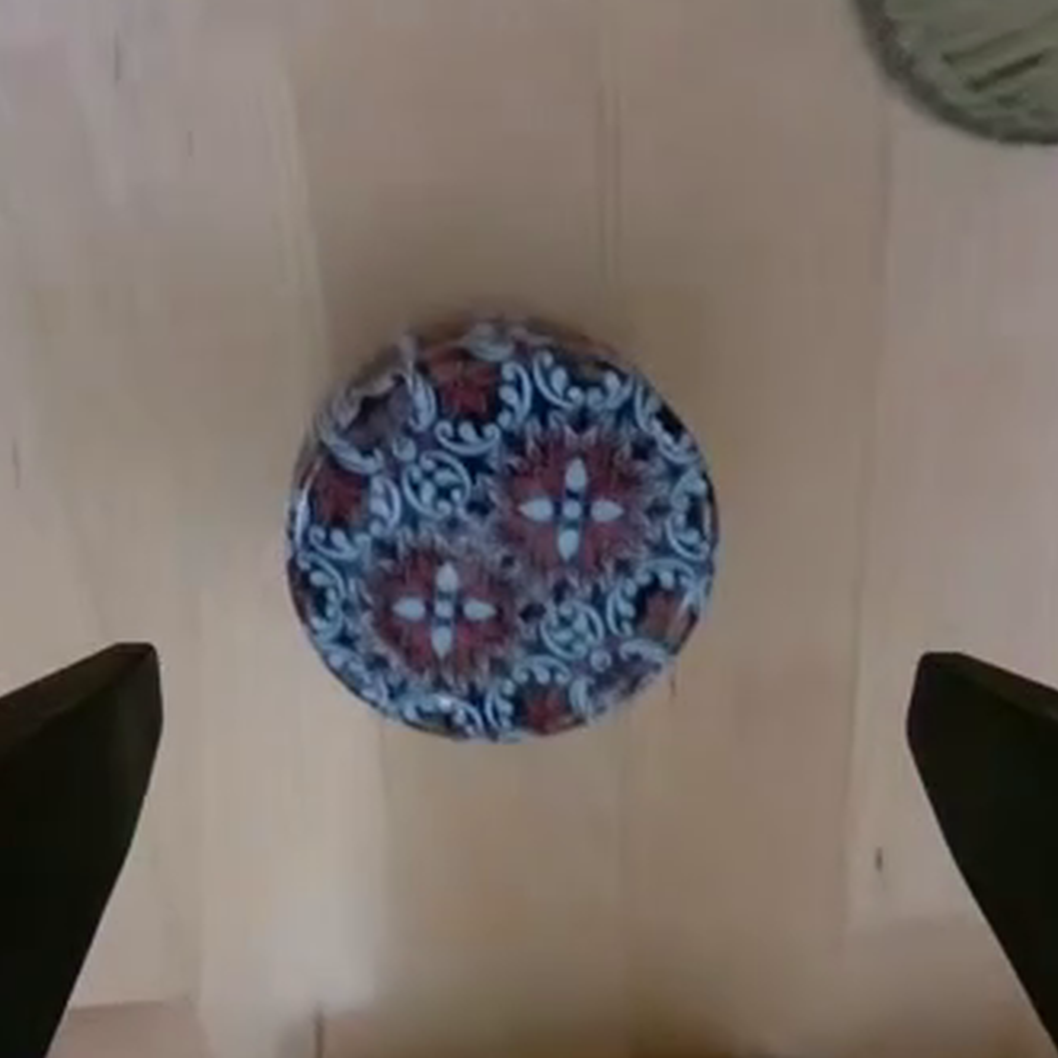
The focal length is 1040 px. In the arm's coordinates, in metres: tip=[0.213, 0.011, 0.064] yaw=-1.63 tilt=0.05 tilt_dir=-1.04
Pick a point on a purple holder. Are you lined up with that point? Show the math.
Purple holder: at (503, 525)
Going straight down, the gripper lands at: (497, 564)
Error right in the picture: about 0.001 m
Error up in the picture: about 0.006 m
Picture right, in the arm's axes = (cos(yaw), sin(yaw)) = (cos(-1.63), sin(-1.63)) = (-0.059, -0.998)
Picture up, in the arm's axes = (-sin(yaw), cos(yaw)) = (0.998, -0.059)
Move = error right * picture right + error up * picture up = 0.001 * (-0.059, -0.998) + 0.006 * (0.998, -0.059) = (0.006, -0.001) m
New position = tip + move = (0.213, 0.011) + (0.006, -0.001) = (0.219, 0.010) m
Length of the move = sqrt(0.006^2 + (-0.001)^2) = 0.006 m
Lined up (within 0.02 m)? 0.006 < 0.02, so yes
